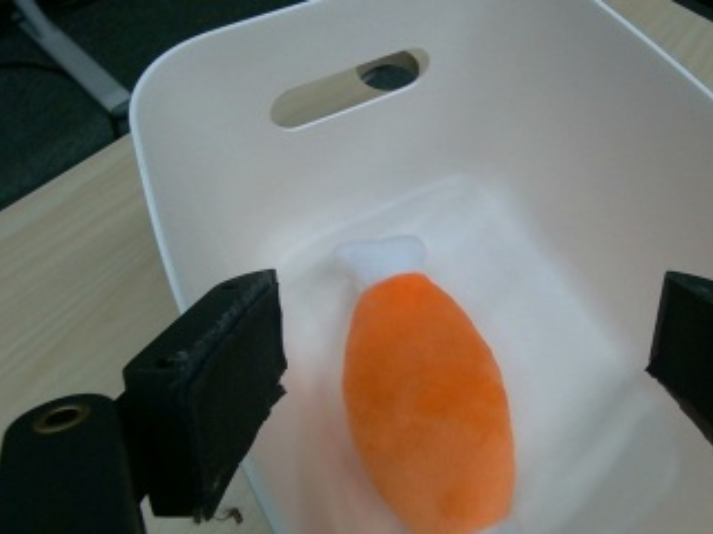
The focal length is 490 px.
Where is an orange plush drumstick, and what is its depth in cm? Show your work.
Position in the image: (424, 386)
Endpoints: (344, 397), (500, 374)
Apparent size = √((500 − 344)² + (397 − 374)²) = 158 px
Actual size ≈ 7.4 cm
Depth = focal length × actual size / apparent size = 490 × 7.4 / 158 = 22.9 cm
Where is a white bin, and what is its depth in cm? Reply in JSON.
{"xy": [578, 179], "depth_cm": 26.5}
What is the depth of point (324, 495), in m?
0.244
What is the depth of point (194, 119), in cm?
19.8
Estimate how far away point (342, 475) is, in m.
0.249
